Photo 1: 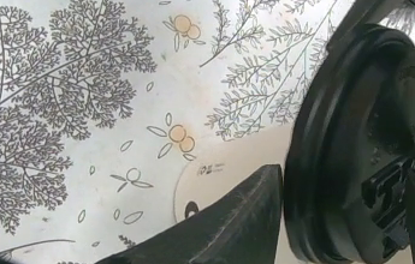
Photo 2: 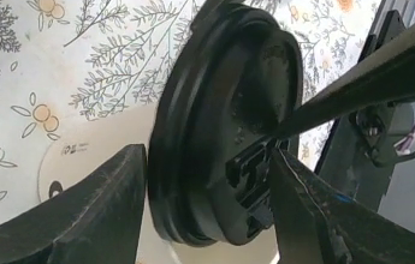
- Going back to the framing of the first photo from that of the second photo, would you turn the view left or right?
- left
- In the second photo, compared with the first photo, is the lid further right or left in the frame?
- left
